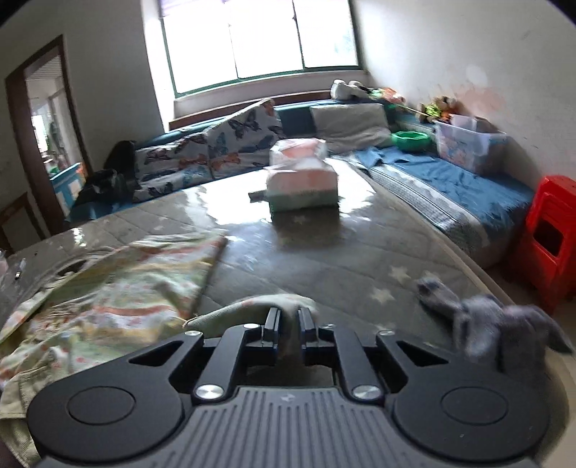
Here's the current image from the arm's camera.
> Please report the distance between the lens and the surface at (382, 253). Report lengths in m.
Estimated at 0.304 m.
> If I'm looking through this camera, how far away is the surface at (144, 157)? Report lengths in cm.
Somewhere near 171.4 cm.
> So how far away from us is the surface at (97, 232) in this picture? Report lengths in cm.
It's about 52.1 cm away.
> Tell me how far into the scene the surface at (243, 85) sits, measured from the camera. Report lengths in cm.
Roughly 226.5 cm from the viewpoint.
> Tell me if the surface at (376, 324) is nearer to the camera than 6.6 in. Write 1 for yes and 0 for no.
0
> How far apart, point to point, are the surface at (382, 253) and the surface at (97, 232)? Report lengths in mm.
Approximately 609 mm.
